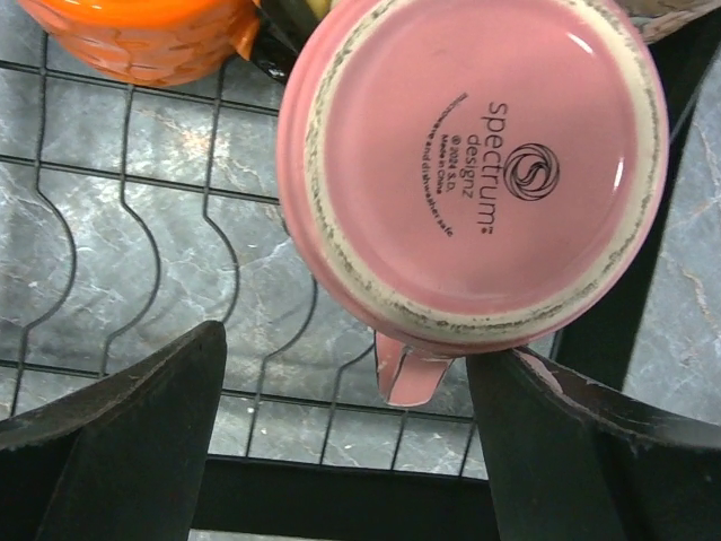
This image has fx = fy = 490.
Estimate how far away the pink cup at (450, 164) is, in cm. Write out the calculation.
True size ≈ 7.6 cm
Endpoints: (298, 248), (649, 55)
Size in pixels = sqrt((649 - 298)^2 + (248 - 55)^2) = 401 px
Distance = focal length * true size / size in pixels = 490 * 7.6 / 401 = 9.3 cm
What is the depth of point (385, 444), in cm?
26.2
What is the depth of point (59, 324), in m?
0.24
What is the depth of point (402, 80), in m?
0.09
